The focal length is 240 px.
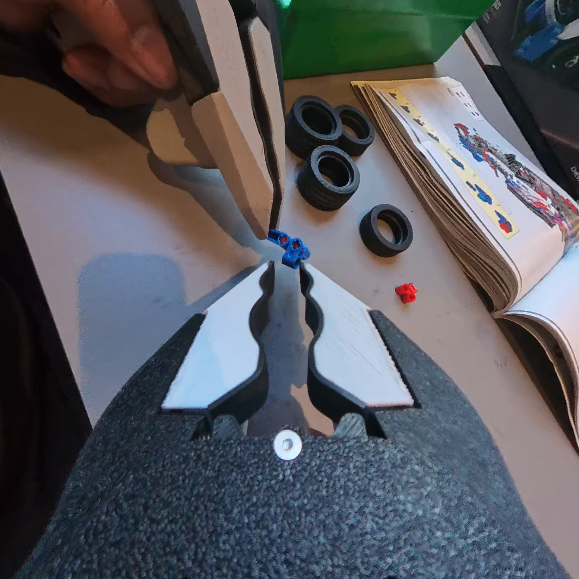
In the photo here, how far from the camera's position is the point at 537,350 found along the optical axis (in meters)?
0.238

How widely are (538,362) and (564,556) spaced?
0.143 m

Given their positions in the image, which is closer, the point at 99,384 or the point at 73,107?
the point at 99,384

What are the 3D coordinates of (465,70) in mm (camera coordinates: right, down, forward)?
(255, -318, 353)

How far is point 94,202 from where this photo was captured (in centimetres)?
13.5

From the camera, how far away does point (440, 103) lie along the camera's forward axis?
0.278m

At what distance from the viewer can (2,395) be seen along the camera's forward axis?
0.513 ft

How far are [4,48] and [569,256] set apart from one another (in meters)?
0.483

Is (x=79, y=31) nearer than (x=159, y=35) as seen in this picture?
No

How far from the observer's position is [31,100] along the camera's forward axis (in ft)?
0.449

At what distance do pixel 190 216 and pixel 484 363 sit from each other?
0.260 m

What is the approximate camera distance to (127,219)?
138 millimetres

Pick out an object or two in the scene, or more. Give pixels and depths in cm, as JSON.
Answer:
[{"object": "open instruction booklet", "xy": [469, 175], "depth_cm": 22.6}, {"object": "green box", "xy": [360, 34], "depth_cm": 21.0}]

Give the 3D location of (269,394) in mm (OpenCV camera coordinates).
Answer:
(-11, 61, 140)

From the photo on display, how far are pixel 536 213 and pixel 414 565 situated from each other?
1.079 feet

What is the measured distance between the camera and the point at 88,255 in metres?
0.127

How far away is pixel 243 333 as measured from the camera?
0.281 ft

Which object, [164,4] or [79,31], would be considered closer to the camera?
[164,4]
